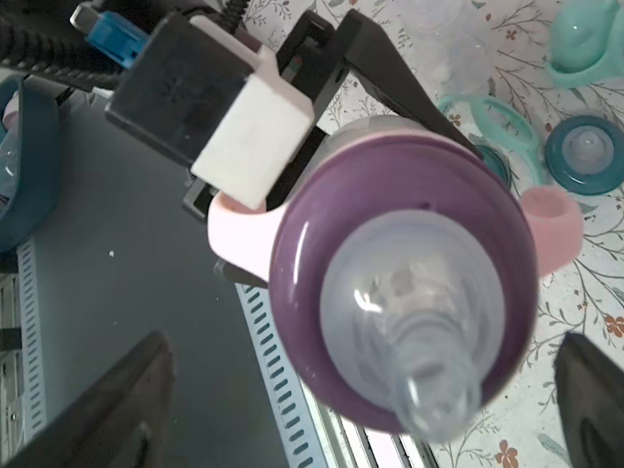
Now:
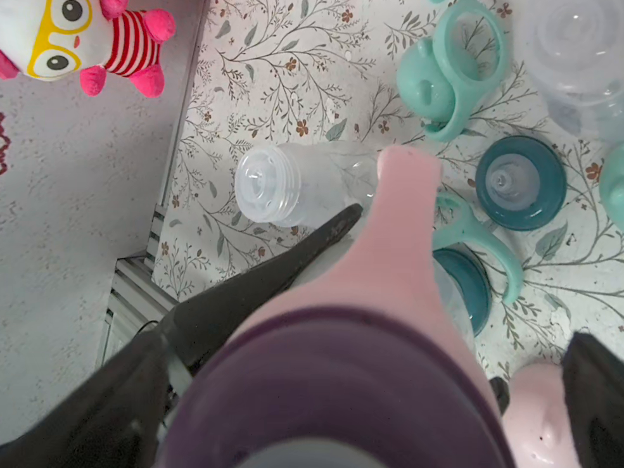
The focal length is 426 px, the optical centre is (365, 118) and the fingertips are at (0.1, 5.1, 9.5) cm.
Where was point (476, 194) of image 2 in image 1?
[547, 138]
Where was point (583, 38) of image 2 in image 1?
out of view
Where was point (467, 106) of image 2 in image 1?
[599, 74]
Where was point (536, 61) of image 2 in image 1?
out of view
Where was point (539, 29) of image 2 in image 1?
out of view
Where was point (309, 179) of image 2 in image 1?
[455, 24]
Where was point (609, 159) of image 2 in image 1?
out of view
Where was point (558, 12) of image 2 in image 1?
out of view
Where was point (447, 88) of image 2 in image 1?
[599, 48]
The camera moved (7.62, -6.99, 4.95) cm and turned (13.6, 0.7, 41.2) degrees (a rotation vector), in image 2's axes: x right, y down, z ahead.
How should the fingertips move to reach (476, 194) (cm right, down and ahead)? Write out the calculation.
Match in image 1: (547, 138)
Lens distortion: small
With the camera's turn undone = (547, 138) rotated by (-13.6, -0.7, -41.2) degrees = (545, 108)
Parallax in y = 108 - 194 = -86 px
Pixels from centre = 108 - 118 = -10 px
Depth = (focal length * move down - pixels from centre * move ahead) / parallax = (426 * (-6.99) - (-10) * 4.95) / (-86) = (-2977.74 - (-49.5)) / (-86) = -2928.24 / (-86) = 34.0 cm
Right of the camera ~ 8.9 cm
Down from the camera ~ 5.6 cm
Offset = (right, down, depth) - fingertips = (8.9, 5.6, 34.0) - (0.1, 5.1, 9.5) = (8.8, 0.5, 24.5) cm
Between the fingers? no
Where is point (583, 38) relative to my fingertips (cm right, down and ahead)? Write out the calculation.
Match in image 1: out of view, so can't triangulate
Depth by eye ~ 19.4 cm
Right of the camera ~ 10.0 cm
Down from the camera ~ -3.4 cm
Offset = (right, down, depth) - fingertips = (10.0, -3.4, 19.4) - (0.1, 5.1, 9.5) = (9.9, -8.5, 9.9) cm
Between the fingers? no
